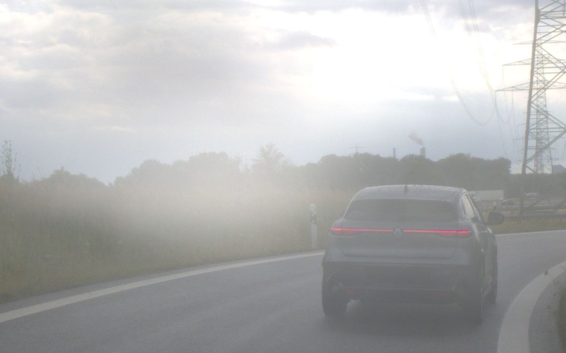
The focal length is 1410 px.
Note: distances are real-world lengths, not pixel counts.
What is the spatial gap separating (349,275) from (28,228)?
16865 millimetres

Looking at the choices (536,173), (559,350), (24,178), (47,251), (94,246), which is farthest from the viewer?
(24,178)

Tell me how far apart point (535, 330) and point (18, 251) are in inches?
557

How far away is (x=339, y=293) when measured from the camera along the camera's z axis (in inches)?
569

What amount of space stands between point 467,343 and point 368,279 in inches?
47.0

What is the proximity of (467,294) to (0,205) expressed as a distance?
17.5 metres

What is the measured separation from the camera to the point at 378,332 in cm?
1435

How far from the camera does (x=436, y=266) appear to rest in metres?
14.3

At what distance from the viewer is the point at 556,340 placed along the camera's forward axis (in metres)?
14.1

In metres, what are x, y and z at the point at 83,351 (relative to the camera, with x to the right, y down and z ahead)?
(-1.69, 1.48, 11.98)

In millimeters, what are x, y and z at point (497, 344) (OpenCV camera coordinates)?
(2138, 1669, 14033)

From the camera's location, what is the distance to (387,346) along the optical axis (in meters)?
14.3

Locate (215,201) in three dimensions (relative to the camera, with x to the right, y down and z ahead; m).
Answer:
(-1.89, 0.70, 39.24)

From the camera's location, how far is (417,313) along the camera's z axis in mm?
14312

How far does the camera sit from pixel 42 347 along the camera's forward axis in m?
12.5

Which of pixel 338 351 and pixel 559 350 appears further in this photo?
pixel 338 351

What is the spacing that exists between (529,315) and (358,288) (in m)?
3.27

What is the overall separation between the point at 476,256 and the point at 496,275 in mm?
297

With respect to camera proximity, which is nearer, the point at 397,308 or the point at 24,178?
the point at 397,308

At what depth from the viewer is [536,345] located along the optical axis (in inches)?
537

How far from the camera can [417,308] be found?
14.3m

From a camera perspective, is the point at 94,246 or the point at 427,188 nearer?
the point at 427,188

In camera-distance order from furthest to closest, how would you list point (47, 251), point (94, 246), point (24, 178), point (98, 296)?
point (24, 178) > point (94, 246) > point (47, 251) > point (98, 296)
